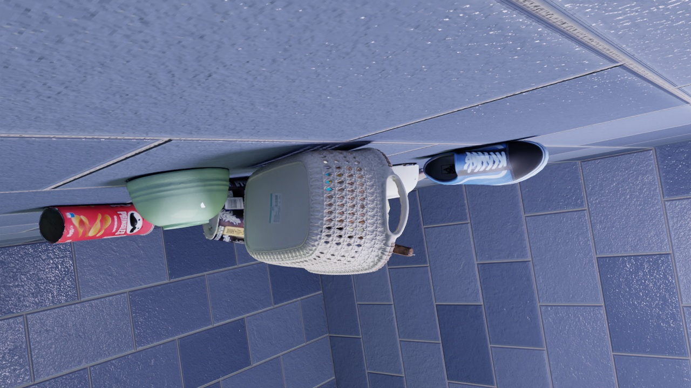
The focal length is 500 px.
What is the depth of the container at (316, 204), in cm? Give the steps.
Edges: (243, 211), (408, 211)
Physical size across the line of sight ~ 24.2 cm
Size in pixels = 408 - 243 = 165 px
Distance = focal length * physical size / size in pixels = 500 * 24.2 / 165 = 73.3 cm
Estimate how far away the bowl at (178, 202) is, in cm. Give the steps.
Edges: (131, 201), (229, 187)
Physical size across the line of sight ~ 14.8 cm
Size in pixels = sqrt((229 - 131)**2 + (201 - 187)**2) = 99 px
Distance = focal length * physical size / size in pixels = 500 * 14.8 / 99 = 74.7 cm
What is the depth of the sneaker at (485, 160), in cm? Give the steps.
Edges: (426, 178), (548, 155)
Physical size across the line of sight ~ 24.5 cm
Size in pixels = sqrt((548 - 426)**2 + (178 - 155)**2) = 124 px
Distance = focal length * physical size / size in pixels = 500 * 24.5 / 124 = 98.8 cm
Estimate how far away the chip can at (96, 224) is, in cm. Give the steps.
Edges: (40, 233), (154, 225)
Physical size across the line of sight ~ 23.0 cm
Size in pixels = sqrt((154 - 40)**2 + (233 - 225)**2) = 114 px
Distance = focal length * physical size / size in pixels = 500 * 23.0 / 114 = 100.9 cm
